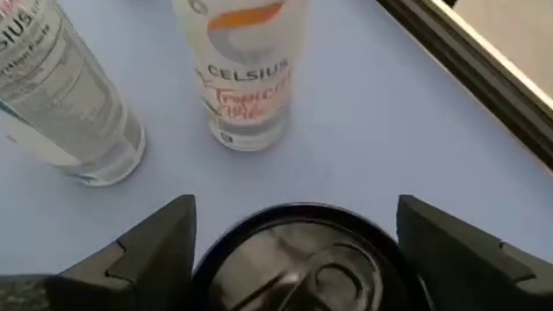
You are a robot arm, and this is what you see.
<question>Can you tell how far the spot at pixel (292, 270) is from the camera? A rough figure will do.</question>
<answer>8 centimeters</answer>
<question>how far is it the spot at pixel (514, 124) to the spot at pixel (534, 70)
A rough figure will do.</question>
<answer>124 centimeters</answer>
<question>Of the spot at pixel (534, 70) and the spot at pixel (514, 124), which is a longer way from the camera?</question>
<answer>the spot at pixel (534, 70)</answer>
